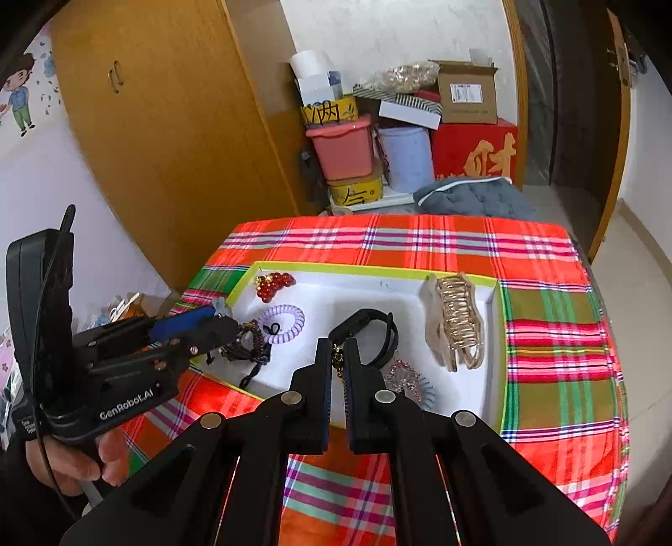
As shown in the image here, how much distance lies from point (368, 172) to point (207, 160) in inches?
22.06

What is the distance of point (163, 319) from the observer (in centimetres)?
16.3

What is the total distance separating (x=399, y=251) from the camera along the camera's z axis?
12.38 inches

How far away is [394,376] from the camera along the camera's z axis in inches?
7.61

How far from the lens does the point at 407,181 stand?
905mm

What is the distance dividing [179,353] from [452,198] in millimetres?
823

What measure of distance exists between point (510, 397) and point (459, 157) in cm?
98.5

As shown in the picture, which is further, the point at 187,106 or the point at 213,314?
the point at 187,106

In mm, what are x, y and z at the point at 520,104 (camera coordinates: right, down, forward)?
(834, -793, 717)

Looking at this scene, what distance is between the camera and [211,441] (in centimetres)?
5.7

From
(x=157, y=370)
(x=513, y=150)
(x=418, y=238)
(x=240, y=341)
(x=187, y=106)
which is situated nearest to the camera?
(x=157, y=370)

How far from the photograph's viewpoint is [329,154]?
2.683ft

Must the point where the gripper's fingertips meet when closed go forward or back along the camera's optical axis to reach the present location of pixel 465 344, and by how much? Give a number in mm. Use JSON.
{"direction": "forward", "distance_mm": 34}

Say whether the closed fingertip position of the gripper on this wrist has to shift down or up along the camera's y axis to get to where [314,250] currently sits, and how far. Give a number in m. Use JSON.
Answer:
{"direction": "up", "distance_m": 0.079}

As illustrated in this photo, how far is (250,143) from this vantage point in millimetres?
589

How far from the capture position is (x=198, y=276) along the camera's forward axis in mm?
388

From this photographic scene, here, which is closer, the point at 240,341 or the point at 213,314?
the point at 213,314

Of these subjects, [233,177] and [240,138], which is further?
[233,177]

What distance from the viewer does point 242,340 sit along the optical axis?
25.1cm

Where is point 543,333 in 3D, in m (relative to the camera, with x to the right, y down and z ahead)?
(0.202, 0.050, 0.185)

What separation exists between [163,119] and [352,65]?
2.469 ft

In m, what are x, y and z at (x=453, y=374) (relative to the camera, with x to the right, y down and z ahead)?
(0.101, 0.078, 0.192)

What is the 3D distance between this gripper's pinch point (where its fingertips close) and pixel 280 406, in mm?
58

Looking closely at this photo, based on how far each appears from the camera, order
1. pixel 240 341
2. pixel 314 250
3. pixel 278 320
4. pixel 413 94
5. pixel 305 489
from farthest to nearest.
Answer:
pixel 413 94 → pixel 314 250 → pixel 278 320 → pixel 240 341 → pixel 305 489

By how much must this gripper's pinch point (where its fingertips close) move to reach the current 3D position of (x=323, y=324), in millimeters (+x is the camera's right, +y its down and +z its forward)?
(-13, 7, 132)

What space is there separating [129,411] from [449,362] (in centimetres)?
19.9

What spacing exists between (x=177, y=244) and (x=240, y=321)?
804 millimetres
